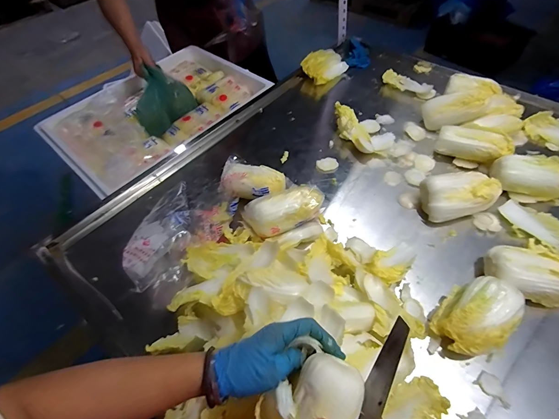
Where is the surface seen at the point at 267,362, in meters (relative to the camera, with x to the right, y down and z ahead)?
(-0.012, 0.156, 0.312)

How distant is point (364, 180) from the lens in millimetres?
675

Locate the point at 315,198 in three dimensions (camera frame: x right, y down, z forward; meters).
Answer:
(0.068, -0.020, 0.566)

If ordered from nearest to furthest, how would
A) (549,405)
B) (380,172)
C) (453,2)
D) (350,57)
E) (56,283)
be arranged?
(549,405) < (380,172) < (350,57) < (56,283) < (453,2)

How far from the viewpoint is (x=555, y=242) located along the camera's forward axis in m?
0.535

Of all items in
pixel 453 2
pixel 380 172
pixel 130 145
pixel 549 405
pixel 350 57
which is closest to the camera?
pixel 549 405

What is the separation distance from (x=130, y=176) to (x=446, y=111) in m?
0.761

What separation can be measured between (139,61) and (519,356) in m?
1.102

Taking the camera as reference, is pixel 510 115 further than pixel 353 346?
Yes

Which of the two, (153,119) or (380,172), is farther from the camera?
(153,119)

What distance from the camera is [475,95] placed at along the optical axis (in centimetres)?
66.7

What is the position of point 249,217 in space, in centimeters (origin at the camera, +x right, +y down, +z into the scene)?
(-5.4, 1.4, 55.7)

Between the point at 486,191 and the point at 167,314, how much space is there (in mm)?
631

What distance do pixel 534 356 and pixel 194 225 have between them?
1.906 feet

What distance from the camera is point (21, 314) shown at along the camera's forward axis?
1.342 m

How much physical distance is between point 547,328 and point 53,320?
165.4 cm

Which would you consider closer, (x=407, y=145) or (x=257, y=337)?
(x=257, y=337)

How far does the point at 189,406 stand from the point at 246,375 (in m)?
0.159

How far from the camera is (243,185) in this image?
59.5 centimetres

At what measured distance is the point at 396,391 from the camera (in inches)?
15.54

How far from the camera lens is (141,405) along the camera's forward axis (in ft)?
0.981

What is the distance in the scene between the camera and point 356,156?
722 millimetres

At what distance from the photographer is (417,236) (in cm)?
58.5
